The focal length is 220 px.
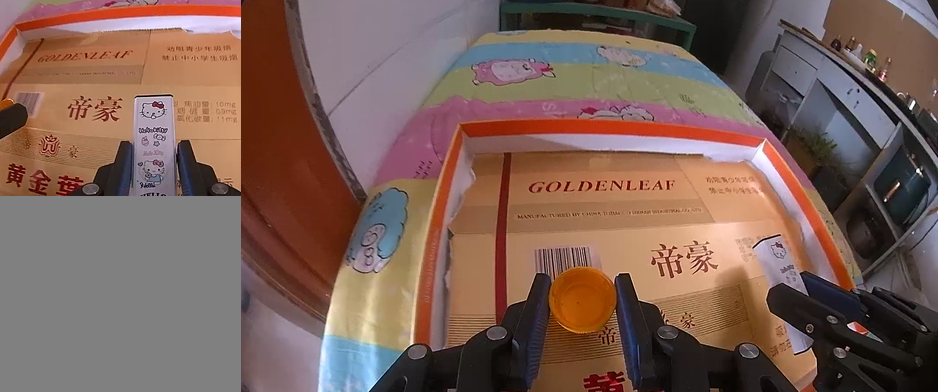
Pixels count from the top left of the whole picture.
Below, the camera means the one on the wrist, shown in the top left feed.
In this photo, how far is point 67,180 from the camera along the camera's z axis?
158 mm

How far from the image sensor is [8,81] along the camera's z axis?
0.238 metres

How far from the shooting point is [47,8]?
0.348 meters

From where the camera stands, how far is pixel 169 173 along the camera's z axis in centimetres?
10.8

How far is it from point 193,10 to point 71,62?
143mm

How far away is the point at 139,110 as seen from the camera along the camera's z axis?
0.133 meters

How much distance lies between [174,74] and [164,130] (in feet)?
0.271

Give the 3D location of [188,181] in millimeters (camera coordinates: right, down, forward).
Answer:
(27, 35, 83)

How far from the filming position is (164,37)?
226 millimetres

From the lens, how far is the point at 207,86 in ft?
0.571

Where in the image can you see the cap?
(3, 103)

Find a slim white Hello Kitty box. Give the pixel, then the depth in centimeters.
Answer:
[154,126], 12.5 centimeters

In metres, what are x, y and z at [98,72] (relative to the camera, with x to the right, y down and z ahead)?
(-0.022, -0.024, 0.213)

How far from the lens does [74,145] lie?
172mm

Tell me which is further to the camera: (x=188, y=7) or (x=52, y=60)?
(x=52, y=60)

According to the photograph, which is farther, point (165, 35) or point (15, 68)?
point (15, 68)

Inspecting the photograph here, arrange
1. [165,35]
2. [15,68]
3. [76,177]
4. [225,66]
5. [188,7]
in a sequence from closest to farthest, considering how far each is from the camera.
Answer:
[76,177]
[225,66]
[188,7]
[165,35]
[15,68]

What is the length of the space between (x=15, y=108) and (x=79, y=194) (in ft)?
0.365
